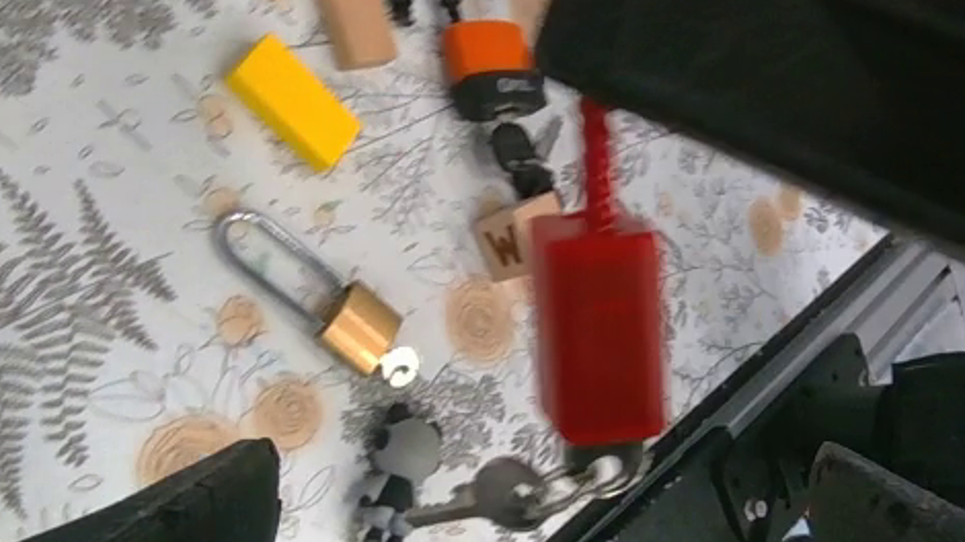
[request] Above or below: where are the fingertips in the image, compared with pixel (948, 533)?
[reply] above
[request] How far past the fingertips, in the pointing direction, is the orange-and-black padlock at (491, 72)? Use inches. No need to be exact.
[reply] 11 inches
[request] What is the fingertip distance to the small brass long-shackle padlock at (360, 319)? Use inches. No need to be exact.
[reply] 8 inches
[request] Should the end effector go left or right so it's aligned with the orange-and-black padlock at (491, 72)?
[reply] left
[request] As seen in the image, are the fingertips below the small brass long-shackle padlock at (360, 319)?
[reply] yes
